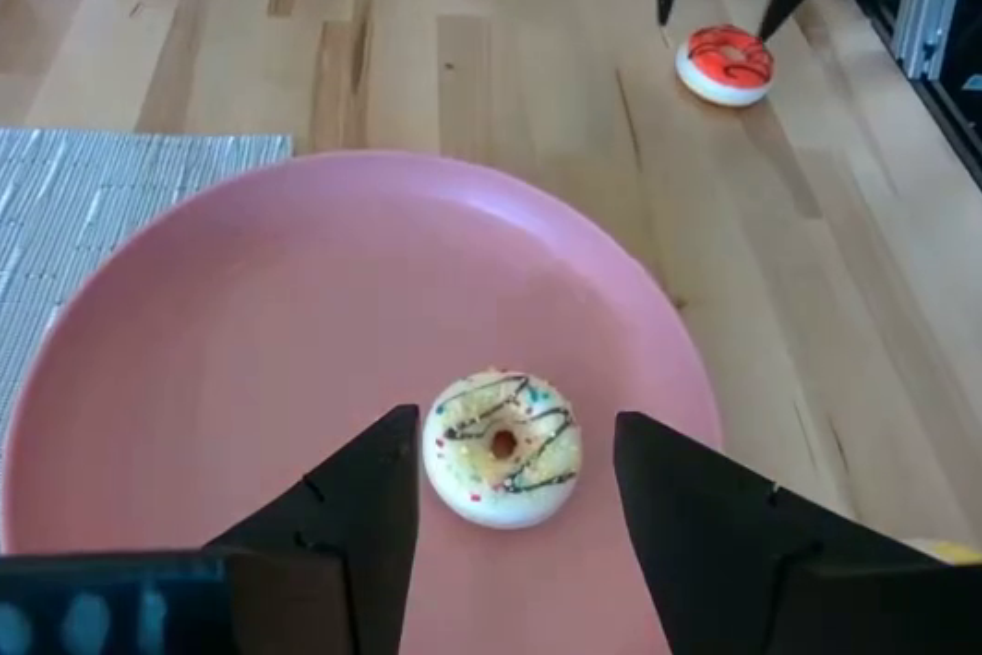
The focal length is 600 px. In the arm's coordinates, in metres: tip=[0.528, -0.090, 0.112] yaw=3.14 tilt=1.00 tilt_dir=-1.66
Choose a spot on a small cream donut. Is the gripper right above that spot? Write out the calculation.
Small cream donut: pixel (504, 447)
Going straight down, the gripper lands at: (472, 564)
Gap right in the picture ≈ 0.008 m
Gap up in the picture ≈ 0.028 m
Picture right, in the arm's axes = (cos(yaw), sin(yaw)) = (cos(3.14), sin(3.14)) = (-1.000, 0.002)
Picture up, in the arm's axes = (-sin(yaw), cos(yaw)) = (-0.002, -1.000)
Move = gap right * picture right + gap up * picture up = 0.008 * (-1.000, 0.002) + 0.028 * (-0.002, -1.000) = (-0.008, -0.028) m
Goal = tip + move = (0.528, -0.090) + (-0.008, -0.028) = (0.520, -0.118) m
Length of the move = sqrt((-0.008)^2 + (-0.028)^2) = 0.029 m
Lined up (within 0.02 m)? 0.029 >= 0.02, so no
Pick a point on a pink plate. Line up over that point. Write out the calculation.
Pink plate: pixel (209, 344)
Going straight down, the gripper lands at: (472, 564)
Gap right in the picture ≈ -0.088 m
Gap up in the picture ≈ 0.065 m
Picture right, in the arm's axes = (cos(yaw), sin(yaw)) = (cos(3.14), sin(3.14)) = (-1.000, 0.002)
Picture up, in the arm's axes = (-sin(yaw), cos(yaw)) = (-0.002, -1.000)
Move = gap right * picture right + gap up * picture up = -0.088 * (-1.000, 0.002) + 0.065 * (-0.002, -1.000) = (0.088, -0.065) m
Goal = tip + move = (0.528, -0.090) + (0.088, -0.065) = (0.616, -0.155) m
Length of the move = sqrt(0.088^2 + (-0.065)^2) = 0.109 m
Lined up before moving (within 0.02 m)? 0.109 >= 0.02, so no
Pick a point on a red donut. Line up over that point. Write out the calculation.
Red donut: pixel (726, 65)
Going straight down, the gripper lands at: (472, 564)
Gap right in the picture ≈ 0.127 m
Gap up in the picture ≈ 0.239 m
Picture right, in the arm's axes = (cos(yaw), sin(yaw)) = (cos(3.14), sin(3.14)) = (-1.000, 0.002)
Picture up, in the arm's axes = (-sin(yaw), cos(yaw)) = (-0.002, -1.000)
Move = gap right * picture right + gap up * picture up = 0.127 * (-1.000, 0.002) + 0.239 * (-0.002, -1.000) = (-0.127, -0.239) m
Goal = tip + move = (0.528, -0.090) + (-0.127, -0.239) = (0.401, -0.329) m
Length of the move = sqrt((-0.127)^2 + (-0.239)^2) = 0.271 m
Lined up before moving (within 0.02 m)? 0.271 >= 0.02, so no
